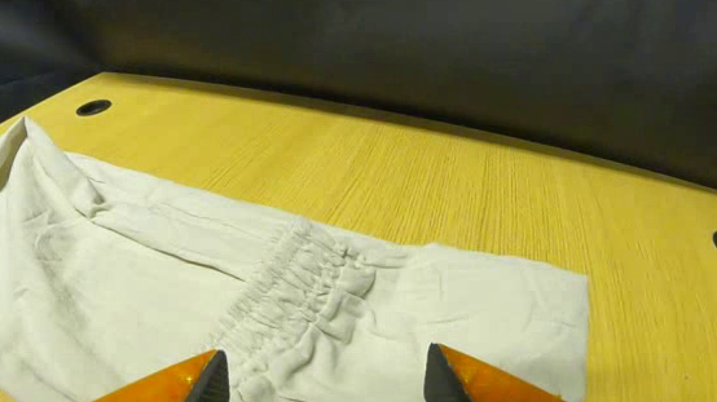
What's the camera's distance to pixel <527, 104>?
46.5 cm
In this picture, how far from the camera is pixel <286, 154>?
45.8 cm
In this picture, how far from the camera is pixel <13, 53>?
53.8 cm
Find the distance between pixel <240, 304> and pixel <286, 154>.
27.4 cm
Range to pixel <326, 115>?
54.2 cm
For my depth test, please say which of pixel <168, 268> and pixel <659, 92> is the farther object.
pixel <659, 92>
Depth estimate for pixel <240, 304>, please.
21.4 cm
